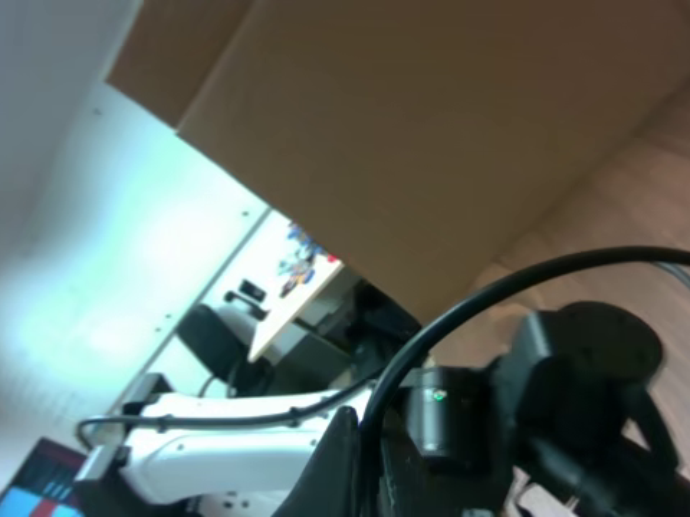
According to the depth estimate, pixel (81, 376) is 297 centimetres from the camera.
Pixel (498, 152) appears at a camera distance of 78 centimetres.
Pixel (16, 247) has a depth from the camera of 254 centimetres.
